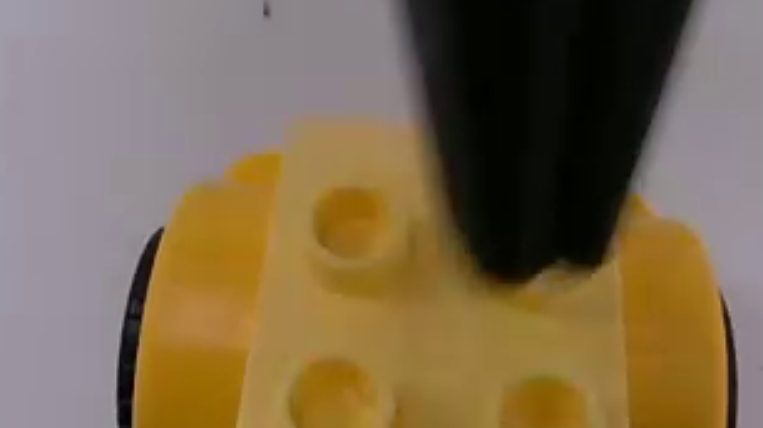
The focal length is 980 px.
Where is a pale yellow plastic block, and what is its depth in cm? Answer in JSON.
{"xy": [418, 396], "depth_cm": 7.6}
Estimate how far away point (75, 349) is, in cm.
12.2
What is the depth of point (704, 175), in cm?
14.0
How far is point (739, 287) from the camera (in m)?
0.129
